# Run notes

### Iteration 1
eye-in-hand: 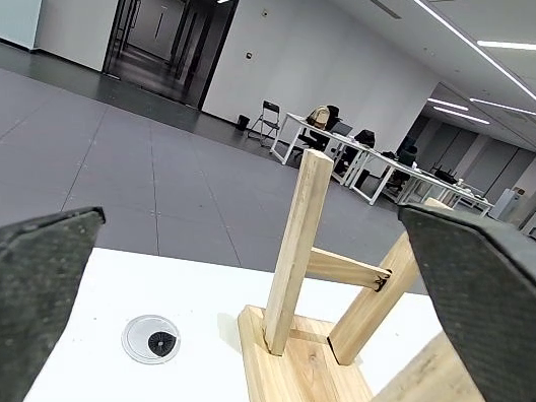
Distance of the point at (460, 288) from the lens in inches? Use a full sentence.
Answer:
The point at (460, 288) appears at a camera distance of 2.7 inches.

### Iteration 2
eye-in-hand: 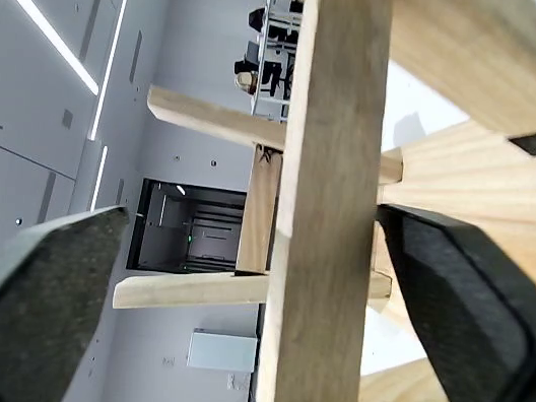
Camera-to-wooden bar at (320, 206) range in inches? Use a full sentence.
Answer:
The range from the camera to the wooden bar at (320, 206) is 3.1 inches.
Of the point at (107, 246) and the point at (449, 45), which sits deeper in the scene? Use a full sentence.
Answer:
For the point at (107, 246) versus the point at (449, 45), the deeper object is the point at (449, 45).
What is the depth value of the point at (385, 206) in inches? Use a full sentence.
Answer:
Relative to the camera, the point at (385, 206) sits at a depth of 3.4 inches.
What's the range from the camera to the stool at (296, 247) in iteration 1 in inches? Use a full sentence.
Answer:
Looking through the camera, the stool at (296, 247) in iteration 1 is about 11.9 inches away.
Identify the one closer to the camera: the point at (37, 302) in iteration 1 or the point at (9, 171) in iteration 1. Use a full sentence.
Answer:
Between the point at (37, 302) in iteration 1 and the point at (9, 171) in iteration 1, the lens is nearest to the point at (37, 302) in iteration 1.
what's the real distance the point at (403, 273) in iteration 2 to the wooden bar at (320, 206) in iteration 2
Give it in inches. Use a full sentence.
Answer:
The direct distance between the point at (403, 273) in iteration 2 and the wooden bar at (320, 206) in iteration 2 works out to 1.0 inches.
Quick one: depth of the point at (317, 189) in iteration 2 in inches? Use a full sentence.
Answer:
From where the picture was taken, the point at (317, 189) in iteration 2 is about 3.1 inches away.
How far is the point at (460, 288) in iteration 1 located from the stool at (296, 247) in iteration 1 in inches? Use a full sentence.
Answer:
The distance of the point at (460, 288) in iteration 1 from the stool at (296, 247) in iteration 1 is about 9.3 inches.
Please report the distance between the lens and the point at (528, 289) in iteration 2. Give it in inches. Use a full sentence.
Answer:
Measured from the camera, the point at (528, 289) in iteration 2 is 2.0 inches away.
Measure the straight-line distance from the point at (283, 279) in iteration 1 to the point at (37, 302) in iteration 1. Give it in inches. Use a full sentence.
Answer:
The Euclidean distance from the point at (283, 279) in iteration 1 to the point at (37, 302) in iteration 1 measures 10.6 inches.
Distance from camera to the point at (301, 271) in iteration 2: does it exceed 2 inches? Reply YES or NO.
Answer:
YES.
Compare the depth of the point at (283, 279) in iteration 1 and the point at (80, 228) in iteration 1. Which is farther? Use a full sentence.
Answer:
Out of the point at (283, 279) in iteration 1 and the point at (80, 228) in iteration 1, the one further from the camera is the point at (283, 279) in iteration 1.
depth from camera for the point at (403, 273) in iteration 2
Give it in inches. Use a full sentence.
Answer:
From the lens, the point at (403, 273) in iteration 2 is about 3.0 inches away.
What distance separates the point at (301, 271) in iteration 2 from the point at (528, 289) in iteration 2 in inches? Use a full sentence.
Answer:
A straight line from the point at (301, 271) in iteration 2 to the point at (528, 289) in iteration 2 would be 1.7 inches long.
